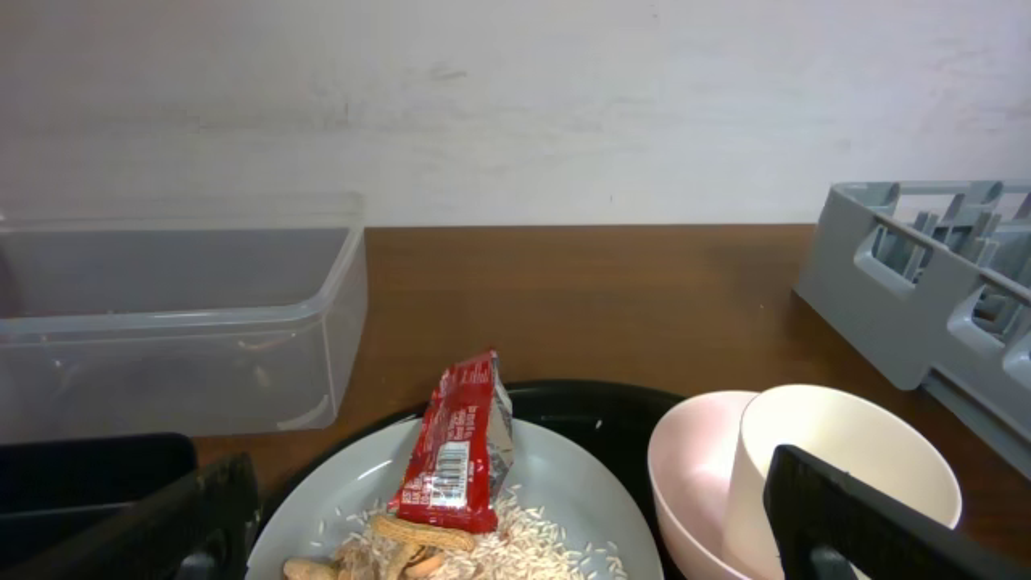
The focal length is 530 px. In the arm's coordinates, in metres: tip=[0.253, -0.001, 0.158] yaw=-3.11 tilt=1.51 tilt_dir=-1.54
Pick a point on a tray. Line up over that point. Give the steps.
Tray: at (81, 474)
Going straight down, the gripper lands: below the image
Gap right in the image ~ -0.228 m
Gap up in the image ~ 0.124 m
Image right, in the arm's axes = (cos(yaw), sin(yaw)) = (cos(-3.11), sin(-3.11)) = (-1.000, -0.032)
Image up, in the arm's axes = (-sin(yaw), cos(yaw)) = (0.032, -1.000)
Move = gap right * image right + gap up * image up = -0.228 * (-1.000, -0.032) + 0.124 * (0.032, -1.000) = (0.232, -0.117) m
Target = tip + move = (0.253, -0.001) + (0.232, -0.117) = (0.485, -0.118) m
Distance to move = sqrt(0.232**2 + (-0.117)**2) = 0.260 m
Lined up before moving (within 0.02 m)? 0.260 >= 0.02, so no
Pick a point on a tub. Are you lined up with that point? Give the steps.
Tub: at (178, 323)
Going straight down, the gripper lands: below the image
Gap right in the image ~ -0.174 m
Gap up in the image ~ 0.160 m
Image right, in the arm's axes = (cos(yaw), sin(yaw)) = (cos(-3.11), sin(-3.11)) = (-1.000, -0.032)
Image up, in the arm's axes = (-sin(yaw), cos(yaw)) = (0.032, -1.000)
Move = gap right * image right + gap up * image up = -0.174 * (-1.000, -0.032) + 0.160 * (0.032, -1.000) = (0.179, -0.154) m
Target = tip + move = (0.253, -0.001) + (0.179, -0.154) = (0.432, -0.155) m
Distance to move = sqrt(0.179**2 + (-0.154)**2) = 0.236 m
Lined up (within 0.02 m)? 0.236 >= 0.02, so no
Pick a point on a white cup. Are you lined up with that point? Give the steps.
White cup: at (838, 443)
Going straight down, the gripper lands: below the image
Gap right in the image ~ 0.165 m
Gap up in the image ~ 0.124 m
Image right, in the arm's axes = (cos(yaw), sin(yaw)) = (cos(-3.11), sin(-3.11)) = (-1.000, -0.032)
Image up, in the arm's axes = (-sin(yaw), cos(yaw)) = (0.032, -1.000)
Move = gap right * image right + gap up * image up = 0.165 * (-1.000, -0.032) + 0.124 * (0.032, -1.000) = (-0.161, -0.129) m
Target = tip + move = (0.253, -0.001) + (-0.161, -0.129) = (0.092, -0.130) m
Distance to move = sqrt((-0.161)**2 + (-0.129)**2) = 0.206 m
Lined up (within 0.02 m)? 0.206 >= 0.02, so no
